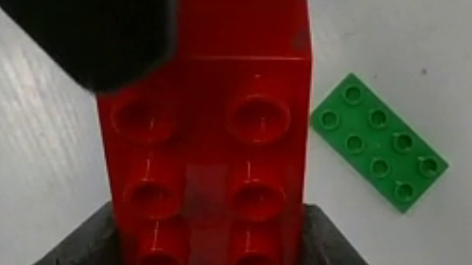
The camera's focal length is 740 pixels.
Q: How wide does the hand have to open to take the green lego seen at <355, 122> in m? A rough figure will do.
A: 0.03
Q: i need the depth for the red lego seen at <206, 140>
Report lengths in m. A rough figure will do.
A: 0.11
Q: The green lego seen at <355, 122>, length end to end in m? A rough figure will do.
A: 0.06
